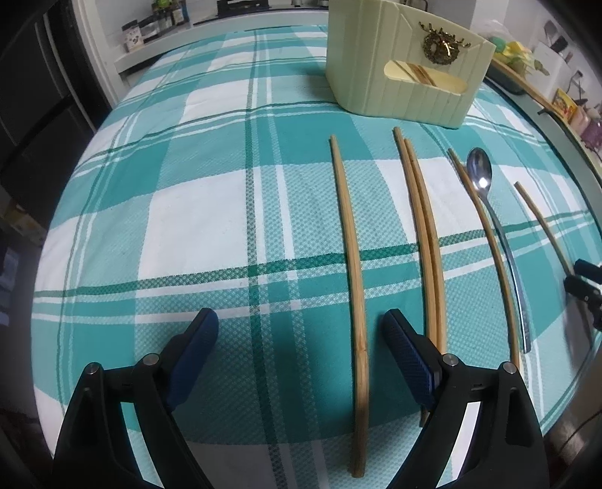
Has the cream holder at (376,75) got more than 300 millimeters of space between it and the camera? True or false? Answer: false
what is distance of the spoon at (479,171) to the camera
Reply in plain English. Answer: About 146 millimeters.
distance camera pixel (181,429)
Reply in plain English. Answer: Somewhere near 85 millimeters.
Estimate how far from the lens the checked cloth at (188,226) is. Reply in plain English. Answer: The checked cloth at (188,226) sits about 141 millimeters away.
